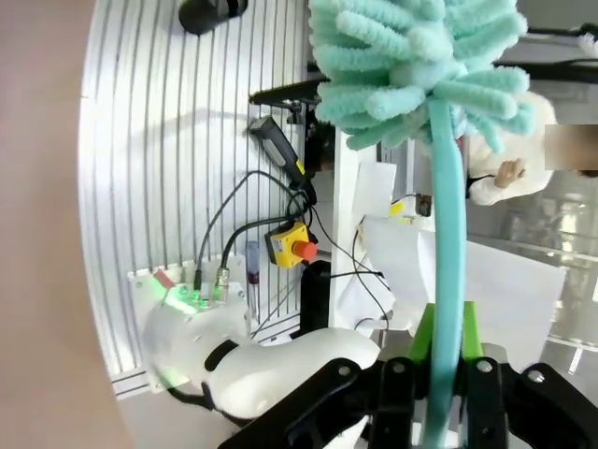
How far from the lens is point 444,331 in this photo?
0.097m

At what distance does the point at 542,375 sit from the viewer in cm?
8.0

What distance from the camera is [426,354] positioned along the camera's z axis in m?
0.104

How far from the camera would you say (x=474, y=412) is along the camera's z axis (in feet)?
0.233

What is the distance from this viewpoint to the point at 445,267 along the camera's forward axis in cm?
9.7

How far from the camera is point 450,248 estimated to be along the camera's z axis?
9.6cm

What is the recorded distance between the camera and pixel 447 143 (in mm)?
96

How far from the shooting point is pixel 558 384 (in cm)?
7.5

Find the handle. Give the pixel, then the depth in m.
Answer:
[448, 233], 0.096 m

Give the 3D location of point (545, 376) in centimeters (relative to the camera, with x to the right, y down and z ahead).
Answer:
(7.4, 4.1, 7.9)

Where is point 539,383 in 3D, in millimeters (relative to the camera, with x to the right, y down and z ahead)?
(70, 42, 78)
